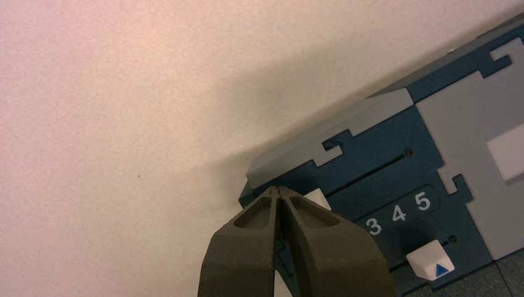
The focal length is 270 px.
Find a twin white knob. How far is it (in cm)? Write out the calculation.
Location: (431, 263)
Edge pixels: (413, 271), (447, 253)
Size in pixels = sqrt((447 - 413)**2 + (271 - 253)**2) = 38 px
Actual size ~ 1.9 cm
Distance from the camera = focal length * actual size / size in pixels = 270 * 1.9 / 38 = 13.5 cm
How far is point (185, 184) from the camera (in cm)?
24.0
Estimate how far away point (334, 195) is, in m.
0.15
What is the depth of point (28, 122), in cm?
24.0
